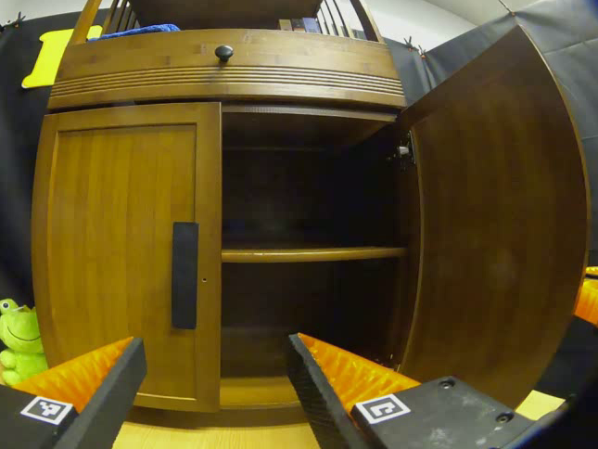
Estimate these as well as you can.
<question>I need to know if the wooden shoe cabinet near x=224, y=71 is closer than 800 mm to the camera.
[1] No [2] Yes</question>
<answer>2</answer>
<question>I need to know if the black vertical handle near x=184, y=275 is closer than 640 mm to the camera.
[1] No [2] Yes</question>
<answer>2</answer>
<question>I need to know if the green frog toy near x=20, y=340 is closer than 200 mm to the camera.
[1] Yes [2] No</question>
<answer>2</answer>
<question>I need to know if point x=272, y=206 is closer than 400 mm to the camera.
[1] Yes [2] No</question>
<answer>2</answer>
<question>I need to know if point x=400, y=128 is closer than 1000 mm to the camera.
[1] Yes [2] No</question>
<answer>1</answer>
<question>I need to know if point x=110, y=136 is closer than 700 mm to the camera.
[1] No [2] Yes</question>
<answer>2</answer>
